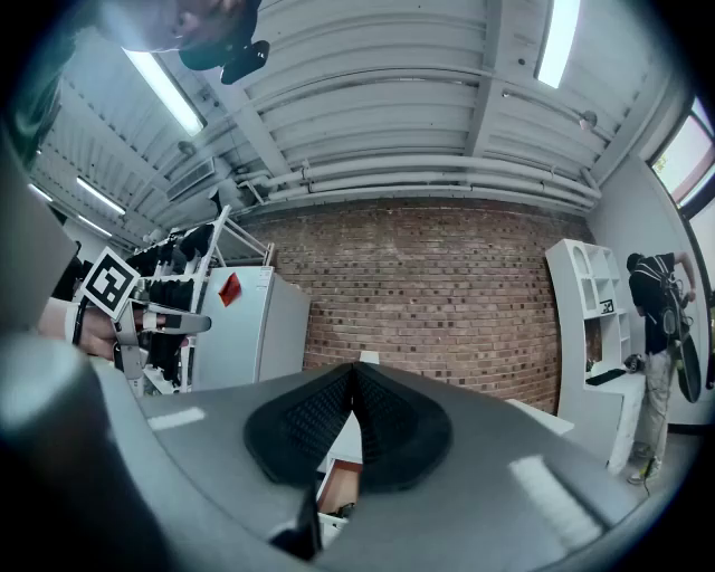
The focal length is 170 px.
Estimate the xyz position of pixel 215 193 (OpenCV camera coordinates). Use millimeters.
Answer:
(-1420, -869, 1327)

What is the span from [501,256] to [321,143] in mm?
1924

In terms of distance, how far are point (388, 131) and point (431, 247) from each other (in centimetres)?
111.0

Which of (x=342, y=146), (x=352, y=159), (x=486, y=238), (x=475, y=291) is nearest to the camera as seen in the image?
(x=475, y=291)

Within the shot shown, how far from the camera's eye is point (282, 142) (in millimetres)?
1324

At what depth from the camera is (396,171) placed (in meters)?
1.33

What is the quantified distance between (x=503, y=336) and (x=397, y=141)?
186.4cm

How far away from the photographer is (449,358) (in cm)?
102.7

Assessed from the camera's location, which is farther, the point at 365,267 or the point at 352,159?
the point at 352,159

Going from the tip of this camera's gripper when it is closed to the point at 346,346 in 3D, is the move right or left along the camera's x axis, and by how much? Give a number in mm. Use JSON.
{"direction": "left", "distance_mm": 50}

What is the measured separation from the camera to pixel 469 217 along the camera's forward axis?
1.32 m

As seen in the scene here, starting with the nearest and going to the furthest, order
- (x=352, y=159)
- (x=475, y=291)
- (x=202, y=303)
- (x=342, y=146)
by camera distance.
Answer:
1. (x=202, y=303)
2. (x=475, y=291)
3. (x=342, y=146)
4. (x=352, y=159)

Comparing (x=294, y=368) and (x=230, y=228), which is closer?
(x=294, y=368)

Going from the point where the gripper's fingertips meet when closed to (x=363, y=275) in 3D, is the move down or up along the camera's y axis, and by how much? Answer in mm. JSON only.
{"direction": "up", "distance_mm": 83}

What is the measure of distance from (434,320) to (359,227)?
1.00 meters

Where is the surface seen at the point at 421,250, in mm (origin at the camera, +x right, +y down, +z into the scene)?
(546, -231, 1316)

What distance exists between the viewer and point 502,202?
1.30 m

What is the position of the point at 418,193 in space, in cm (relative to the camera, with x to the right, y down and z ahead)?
(62.1, -83.2, 149.5)

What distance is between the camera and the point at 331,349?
3.976 ft

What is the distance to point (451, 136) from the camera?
113.7cm

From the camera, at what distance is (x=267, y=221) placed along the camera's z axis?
179.6 centimetres

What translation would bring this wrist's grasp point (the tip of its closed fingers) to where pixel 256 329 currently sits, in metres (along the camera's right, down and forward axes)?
(-0.456, 0.183, 0.612)

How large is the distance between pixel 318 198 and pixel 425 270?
4.278ft

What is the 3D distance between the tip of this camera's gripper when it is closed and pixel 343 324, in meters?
1.19

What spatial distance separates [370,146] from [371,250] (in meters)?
1.03

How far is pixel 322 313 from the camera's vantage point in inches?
51.78

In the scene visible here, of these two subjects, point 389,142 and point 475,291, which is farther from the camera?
point 389,142
